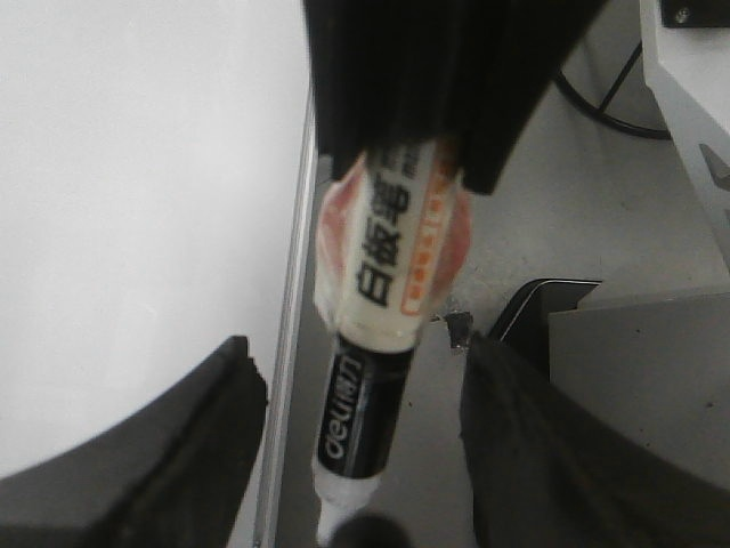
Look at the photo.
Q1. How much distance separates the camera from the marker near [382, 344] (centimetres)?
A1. The depth is 9.7 cm.

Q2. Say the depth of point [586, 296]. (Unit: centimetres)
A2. Looks like 94.8 cm.

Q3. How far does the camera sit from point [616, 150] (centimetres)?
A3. That's 118.2 cm.

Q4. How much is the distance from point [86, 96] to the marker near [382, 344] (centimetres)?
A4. The distance is about 27.3 cm.

